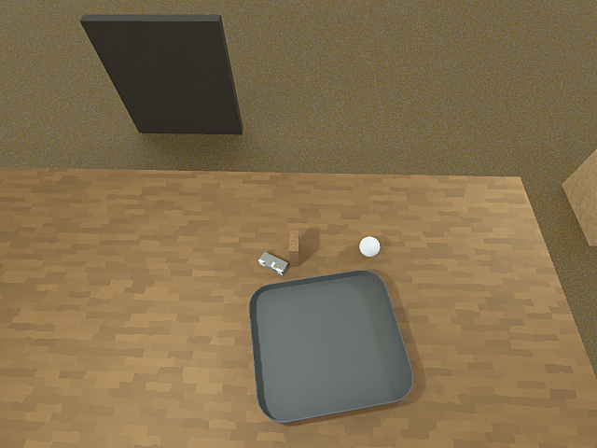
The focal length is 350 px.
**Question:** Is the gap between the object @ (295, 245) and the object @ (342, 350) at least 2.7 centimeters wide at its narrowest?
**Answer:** yep

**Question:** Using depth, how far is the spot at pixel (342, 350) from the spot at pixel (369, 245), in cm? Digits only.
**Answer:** 28.5

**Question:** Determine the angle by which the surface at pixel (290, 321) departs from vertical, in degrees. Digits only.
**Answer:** 90

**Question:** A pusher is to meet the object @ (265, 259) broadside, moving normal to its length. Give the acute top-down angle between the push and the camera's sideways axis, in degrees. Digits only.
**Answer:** 60

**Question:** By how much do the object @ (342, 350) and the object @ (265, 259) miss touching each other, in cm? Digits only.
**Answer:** 3.2

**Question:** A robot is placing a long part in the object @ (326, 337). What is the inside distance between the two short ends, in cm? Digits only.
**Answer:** 35.9

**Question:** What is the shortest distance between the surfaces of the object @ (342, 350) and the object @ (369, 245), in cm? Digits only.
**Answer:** 5.0

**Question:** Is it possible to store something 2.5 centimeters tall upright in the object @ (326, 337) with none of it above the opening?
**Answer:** yep

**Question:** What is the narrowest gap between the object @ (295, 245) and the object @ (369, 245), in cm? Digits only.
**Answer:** 17.1

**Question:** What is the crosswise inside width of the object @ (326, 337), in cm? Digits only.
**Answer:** 32.1

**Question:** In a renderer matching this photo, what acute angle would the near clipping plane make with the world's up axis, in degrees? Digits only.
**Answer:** 58

